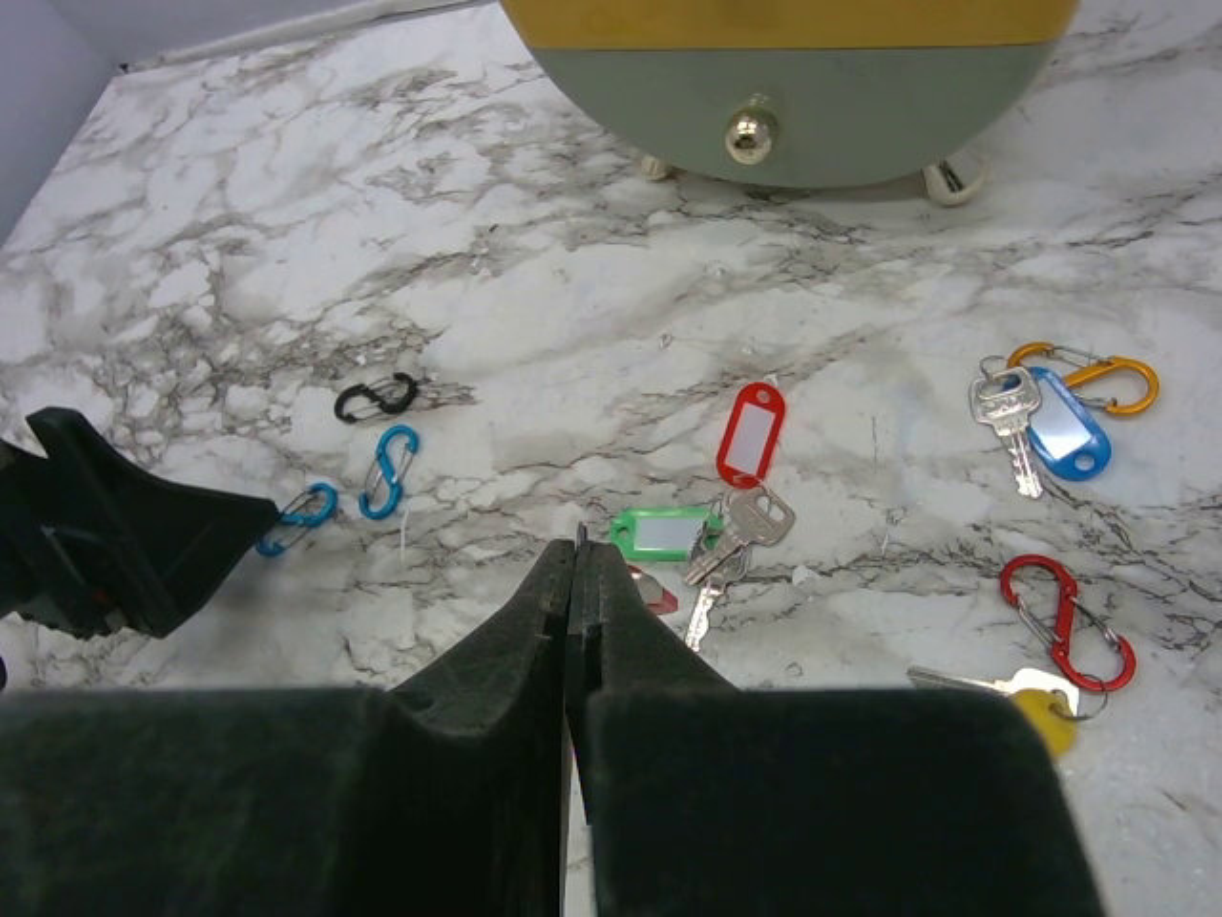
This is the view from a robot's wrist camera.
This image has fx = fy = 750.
(1) If a sheet slid horizontally across the camera's lens and covered the red carabiner before the red tag @ (753, 430), which side did it come in from, right or left? Format: JSON
Solution: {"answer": "right"}
(2) Listing them left to right as the camera sees them, which should I name first, the red tag @ (753, 430) or the orange clip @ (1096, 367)? Format: JSON
Solution: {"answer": "the red tag"}
